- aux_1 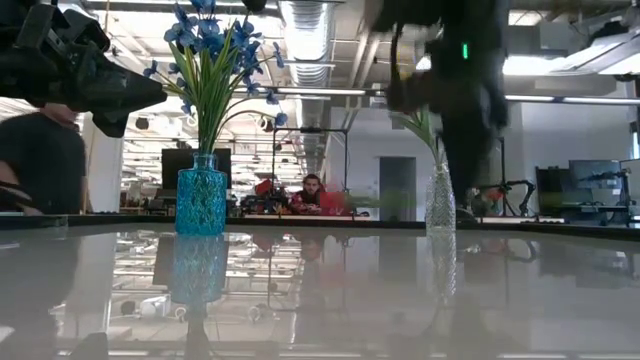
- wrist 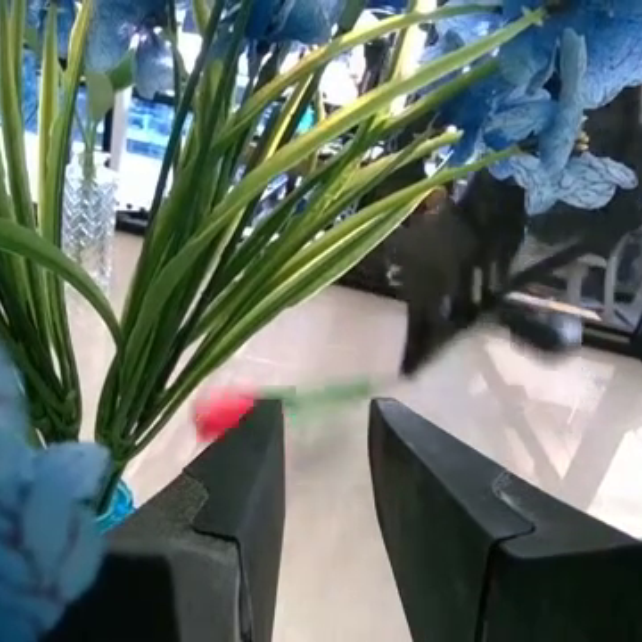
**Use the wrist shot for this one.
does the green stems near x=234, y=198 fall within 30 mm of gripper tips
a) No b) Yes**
a) No

